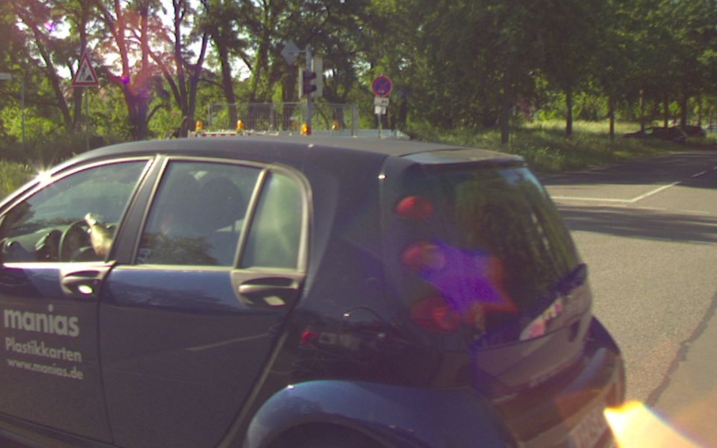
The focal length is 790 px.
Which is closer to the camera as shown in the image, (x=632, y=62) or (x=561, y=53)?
(x=561, y=53)

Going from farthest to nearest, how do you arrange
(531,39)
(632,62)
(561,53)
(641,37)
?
(641,37) > (632,62) > (561,53) > (531,39)

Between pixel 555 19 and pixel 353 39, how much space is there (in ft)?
46.0

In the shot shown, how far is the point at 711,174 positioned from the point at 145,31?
79.5 feet

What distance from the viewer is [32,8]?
32.7 metres

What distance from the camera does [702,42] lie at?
205 ft

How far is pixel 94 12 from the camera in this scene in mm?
39466

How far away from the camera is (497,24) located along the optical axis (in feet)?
102

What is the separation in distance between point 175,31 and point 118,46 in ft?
10.9

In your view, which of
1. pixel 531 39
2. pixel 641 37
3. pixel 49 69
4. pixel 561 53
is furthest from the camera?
pixel 641 37

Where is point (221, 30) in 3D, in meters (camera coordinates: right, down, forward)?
(-6.79, -9.43, 38.57)

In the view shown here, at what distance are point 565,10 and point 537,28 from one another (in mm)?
1204

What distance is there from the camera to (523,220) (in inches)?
144

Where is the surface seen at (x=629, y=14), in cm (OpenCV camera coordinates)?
(1223, -947, 3867)

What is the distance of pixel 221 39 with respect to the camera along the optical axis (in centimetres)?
3830

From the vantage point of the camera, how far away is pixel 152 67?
133ft

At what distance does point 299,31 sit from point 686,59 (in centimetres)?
2810

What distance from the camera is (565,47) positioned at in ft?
101

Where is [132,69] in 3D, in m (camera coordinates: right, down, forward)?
(-11.62, -7.67, 39.15)

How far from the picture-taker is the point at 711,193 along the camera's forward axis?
65.4 feet

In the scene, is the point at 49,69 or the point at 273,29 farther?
the point at 273,29

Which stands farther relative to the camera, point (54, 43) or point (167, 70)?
point (167, 70)

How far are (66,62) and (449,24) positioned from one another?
53.9 ft
